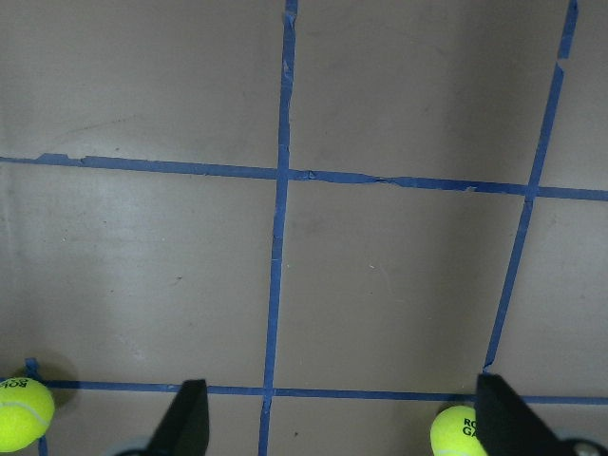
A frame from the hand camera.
what depth is the spot at (61, 137) at
I need it in cm.
I'd estimate 38.1 cm.
depth check: the spot at (401, 408) beyond the spot at (562, 112)?
yes
How far off is the spot at (169, 144) from whoever took this picture in cm?
The depth is 38.8 cm.
depth from camera for the spot at (411, 389)
I need it in cm.
48.4 cm or so.
Assess if the spot at (377, 352) is at a larger distance from the camera than the spot at (353, 24).
yes
What's the length of the vector from the spot at (377, 352) to the spot at (401, 408) in cm?
About 7.9 cm apart.
